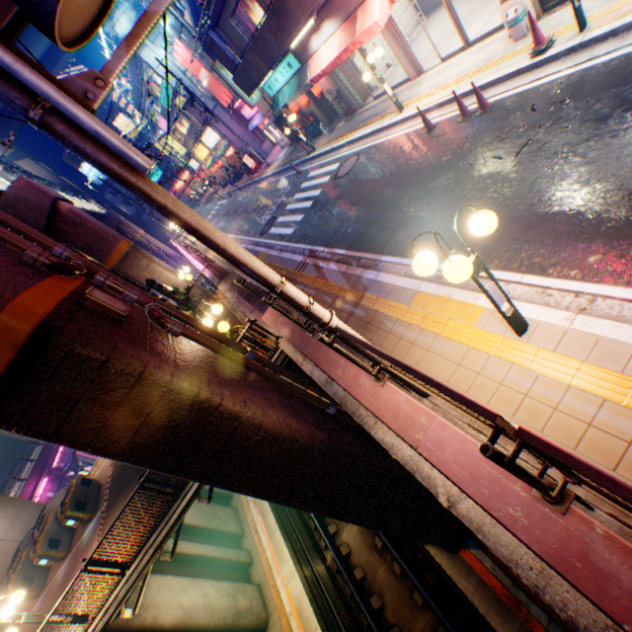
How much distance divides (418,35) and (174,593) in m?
25.5

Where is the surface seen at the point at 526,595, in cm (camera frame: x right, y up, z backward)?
(494, -656, -741)

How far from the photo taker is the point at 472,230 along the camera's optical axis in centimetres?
361

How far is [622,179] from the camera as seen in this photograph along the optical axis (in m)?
4.82

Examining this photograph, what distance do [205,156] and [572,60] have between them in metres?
38.9

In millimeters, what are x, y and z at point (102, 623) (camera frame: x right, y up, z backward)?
(-5814, -8365, -8594)

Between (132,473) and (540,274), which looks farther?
(132,473)

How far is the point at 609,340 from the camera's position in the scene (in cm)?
373

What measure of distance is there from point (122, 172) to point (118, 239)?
1522 centimetres

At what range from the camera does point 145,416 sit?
4207 mm

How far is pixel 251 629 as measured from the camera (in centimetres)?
1138

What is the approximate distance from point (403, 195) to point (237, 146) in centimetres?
2508

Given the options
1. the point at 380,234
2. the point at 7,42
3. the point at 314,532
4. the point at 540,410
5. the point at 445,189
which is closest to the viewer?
the point at 7,42

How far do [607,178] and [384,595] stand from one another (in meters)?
13.1

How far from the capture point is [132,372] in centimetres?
401

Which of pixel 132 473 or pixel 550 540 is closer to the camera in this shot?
pixel 550 540

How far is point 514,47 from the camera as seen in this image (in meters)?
8.55

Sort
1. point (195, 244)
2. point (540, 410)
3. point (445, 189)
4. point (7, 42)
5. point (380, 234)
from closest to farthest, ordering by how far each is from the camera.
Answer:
1. point (7, 42)
2. point (540, 410)
3. point (445, 189)
4. point (380, 234)
5. point (195, 244)

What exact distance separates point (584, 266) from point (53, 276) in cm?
770

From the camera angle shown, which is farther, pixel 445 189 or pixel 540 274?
pixel 445 189

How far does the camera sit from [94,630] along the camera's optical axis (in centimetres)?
870

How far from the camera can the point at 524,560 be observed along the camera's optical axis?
10.2 feet

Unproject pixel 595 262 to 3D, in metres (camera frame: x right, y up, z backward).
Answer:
(3.97, 0.76, -4.48)
